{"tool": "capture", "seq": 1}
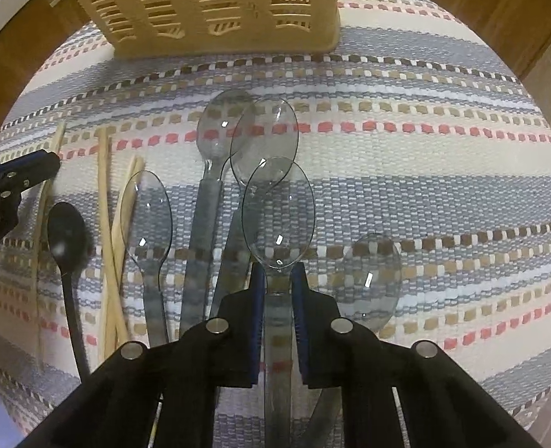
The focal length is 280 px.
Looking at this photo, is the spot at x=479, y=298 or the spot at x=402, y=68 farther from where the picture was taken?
the spot at x=402, y=68
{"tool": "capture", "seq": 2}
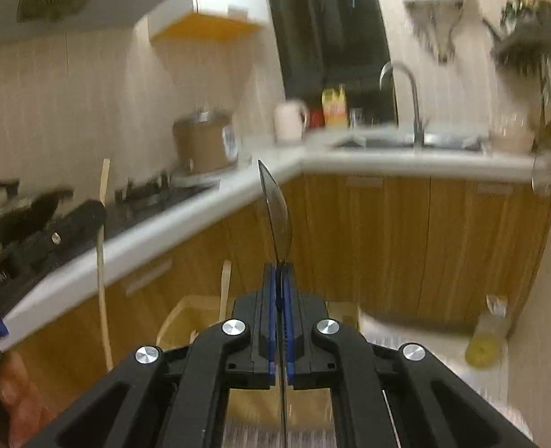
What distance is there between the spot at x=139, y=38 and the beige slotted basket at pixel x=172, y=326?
129.5 centimetres
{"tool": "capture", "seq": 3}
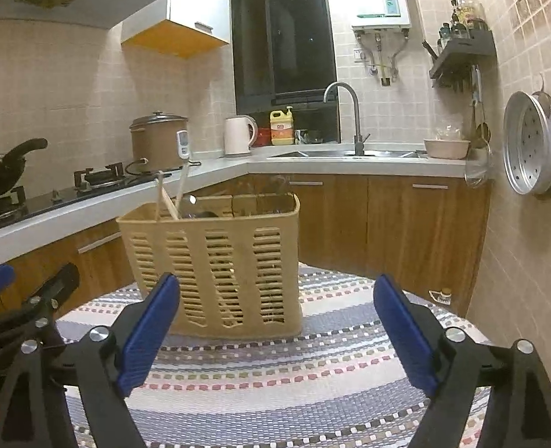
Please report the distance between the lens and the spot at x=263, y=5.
146.8 centimetres
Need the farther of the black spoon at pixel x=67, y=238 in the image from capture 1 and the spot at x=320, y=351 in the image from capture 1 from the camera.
the black spoon at pixel x=67, y=238 in the image from capture 1
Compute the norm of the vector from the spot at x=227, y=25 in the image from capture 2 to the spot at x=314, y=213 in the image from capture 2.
101.3 centimetres
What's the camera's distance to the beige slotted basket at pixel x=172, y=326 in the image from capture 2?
25.9 centimetres
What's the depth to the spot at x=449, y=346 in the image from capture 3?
6.3 centimetres
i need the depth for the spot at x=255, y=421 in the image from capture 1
11.9 centimetres
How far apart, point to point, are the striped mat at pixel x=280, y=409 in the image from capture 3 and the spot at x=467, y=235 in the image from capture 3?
104.9 centimetres
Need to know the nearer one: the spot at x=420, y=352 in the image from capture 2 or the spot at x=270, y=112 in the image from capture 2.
the spot at x=420, y=352 in the image from capture 2
